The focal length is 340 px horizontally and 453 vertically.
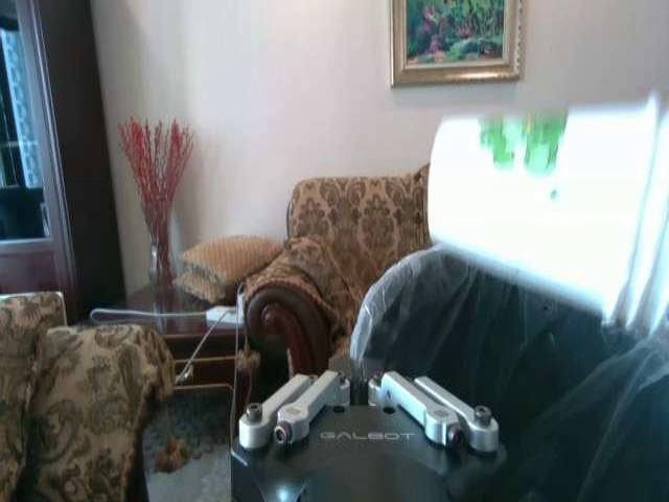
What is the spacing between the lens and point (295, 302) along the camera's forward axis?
52.18 inches

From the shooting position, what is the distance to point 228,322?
1.45 metres

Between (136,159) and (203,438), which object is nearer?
(203,438)

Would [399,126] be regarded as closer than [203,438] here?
No

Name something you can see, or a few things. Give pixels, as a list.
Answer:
- cup (534, 199)

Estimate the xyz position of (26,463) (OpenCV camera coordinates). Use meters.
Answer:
(-0.677, 0.346, 0.738)

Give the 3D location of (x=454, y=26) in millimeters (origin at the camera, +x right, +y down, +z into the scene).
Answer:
(717, -1038, 2071)

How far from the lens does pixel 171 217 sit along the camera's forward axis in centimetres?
220.8

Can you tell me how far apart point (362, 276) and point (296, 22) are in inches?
48.95

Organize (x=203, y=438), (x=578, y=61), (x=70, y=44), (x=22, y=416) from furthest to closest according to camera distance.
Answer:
(x=578, y=61) > (x=70, y=44) > (x=203, y=438) > (x=22, y=416)

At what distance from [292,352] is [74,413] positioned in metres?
0.71

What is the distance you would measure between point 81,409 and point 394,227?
1482 mm

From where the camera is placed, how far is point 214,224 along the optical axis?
220.8cm

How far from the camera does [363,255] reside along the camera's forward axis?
1.87 metres

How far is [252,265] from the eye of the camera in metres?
1.74

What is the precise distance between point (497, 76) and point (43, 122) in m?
2.54

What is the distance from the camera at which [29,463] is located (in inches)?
29.21

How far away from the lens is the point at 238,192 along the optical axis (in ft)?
7.17
